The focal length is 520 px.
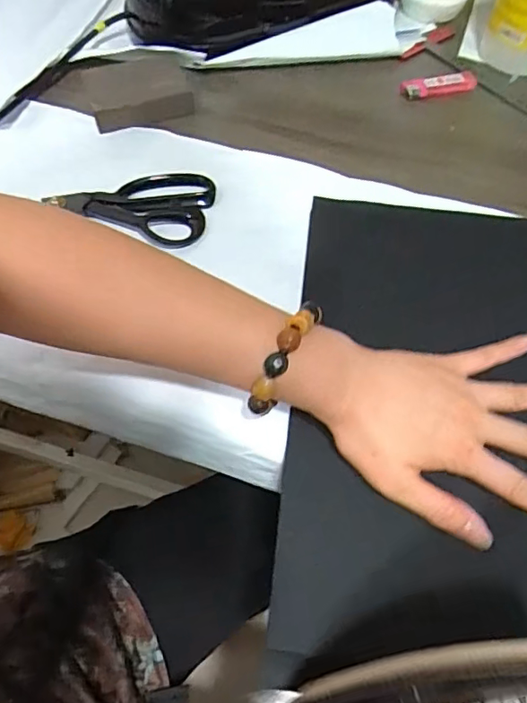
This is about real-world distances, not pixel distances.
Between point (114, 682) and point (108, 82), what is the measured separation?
21.31 inches

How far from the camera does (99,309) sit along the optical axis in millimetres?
282

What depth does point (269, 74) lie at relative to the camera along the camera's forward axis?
56.4 cm

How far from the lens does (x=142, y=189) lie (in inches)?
18.52

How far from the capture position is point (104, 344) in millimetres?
300

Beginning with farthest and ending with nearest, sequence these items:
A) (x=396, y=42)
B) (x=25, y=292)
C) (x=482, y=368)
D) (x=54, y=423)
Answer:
1. (x=54, y=423)
2. (x=396, y=42)
3. (x=482, y=368)
4. (x=25, y=292)

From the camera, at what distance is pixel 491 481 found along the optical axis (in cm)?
32.6

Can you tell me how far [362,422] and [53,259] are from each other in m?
0.195

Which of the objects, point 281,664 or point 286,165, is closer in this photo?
point 281,664

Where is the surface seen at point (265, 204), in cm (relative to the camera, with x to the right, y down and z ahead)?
(0.2, -13.0, 46.5)

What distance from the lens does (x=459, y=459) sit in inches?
12.79

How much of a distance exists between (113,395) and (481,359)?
10.37 inches

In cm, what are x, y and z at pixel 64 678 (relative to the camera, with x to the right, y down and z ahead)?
(-15.7, 25.6, 41.2)

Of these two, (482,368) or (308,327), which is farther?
(482,368)

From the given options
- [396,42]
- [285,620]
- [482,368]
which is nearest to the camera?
[285,620]

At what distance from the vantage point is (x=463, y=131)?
516 mm

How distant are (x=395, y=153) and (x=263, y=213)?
15.6 centimetres

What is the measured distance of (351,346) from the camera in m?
0.327

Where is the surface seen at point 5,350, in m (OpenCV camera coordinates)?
(-0.192, -0.001, 0.391)

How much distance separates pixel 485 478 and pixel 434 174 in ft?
1.003

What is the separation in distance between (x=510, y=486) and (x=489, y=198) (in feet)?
0.936

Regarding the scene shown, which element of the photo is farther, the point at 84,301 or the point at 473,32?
the point at 473,32

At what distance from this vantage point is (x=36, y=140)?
0.515 m
